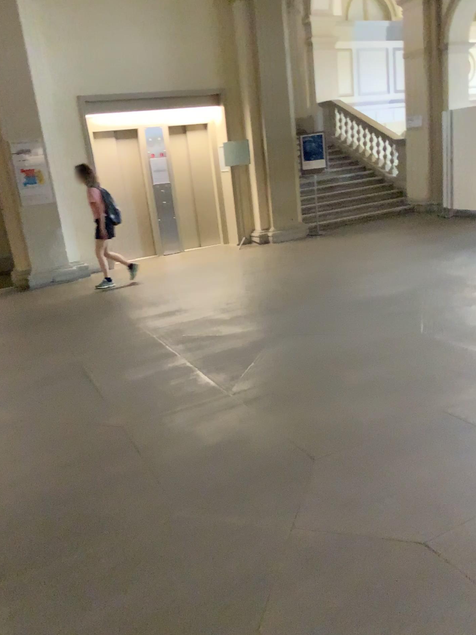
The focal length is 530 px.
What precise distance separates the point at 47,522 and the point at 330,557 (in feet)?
4.18

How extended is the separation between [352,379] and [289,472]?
1131 millimetres

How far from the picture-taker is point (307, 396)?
3.38 metres

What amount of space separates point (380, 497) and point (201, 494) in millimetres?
805

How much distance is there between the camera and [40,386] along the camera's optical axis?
4052 millimetres

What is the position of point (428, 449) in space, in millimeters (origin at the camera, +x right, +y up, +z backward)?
(939, -652, -2647)

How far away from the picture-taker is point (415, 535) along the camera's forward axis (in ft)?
6.84

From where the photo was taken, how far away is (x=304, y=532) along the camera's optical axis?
7.14 feet

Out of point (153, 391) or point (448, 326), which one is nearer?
point (153, 391)

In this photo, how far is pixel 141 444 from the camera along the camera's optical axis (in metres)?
3.02

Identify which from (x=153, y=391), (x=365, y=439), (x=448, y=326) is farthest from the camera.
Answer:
(x=448, y=326)

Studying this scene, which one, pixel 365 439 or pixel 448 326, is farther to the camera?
pixel 448 326

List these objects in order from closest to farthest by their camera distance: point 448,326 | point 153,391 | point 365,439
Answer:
1. point 365,439
2. point 153,391
3. point 448,326

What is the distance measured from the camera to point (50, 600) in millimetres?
1974

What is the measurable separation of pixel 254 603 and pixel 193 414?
155cm

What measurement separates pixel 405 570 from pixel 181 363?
2533mm

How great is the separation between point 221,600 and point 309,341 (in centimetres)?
264

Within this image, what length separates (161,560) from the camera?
211 cm

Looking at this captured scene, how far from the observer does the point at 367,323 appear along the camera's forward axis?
4.55m

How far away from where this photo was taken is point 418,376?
11.5ft

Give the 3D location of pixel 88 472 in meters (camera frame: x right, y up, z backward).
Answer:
(-0.78, -0.81, -2.80)

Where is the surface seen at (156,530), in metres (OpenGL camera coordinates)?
(-0.35, -0.91, -2.29)
